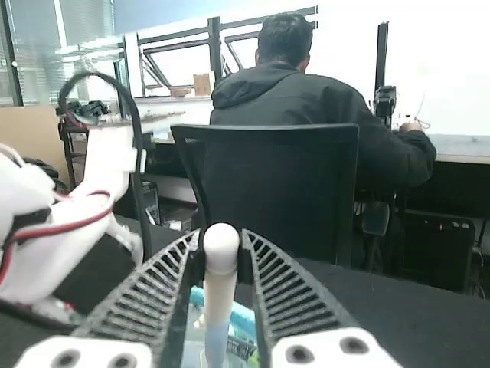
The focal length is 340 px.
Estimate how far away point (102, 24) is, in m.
3.04
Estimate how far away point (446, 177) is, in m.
1.43
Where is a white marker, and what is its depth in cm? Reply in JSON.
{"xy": [220, 269], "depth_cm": 12.6}
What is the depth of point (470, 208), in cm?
142.7
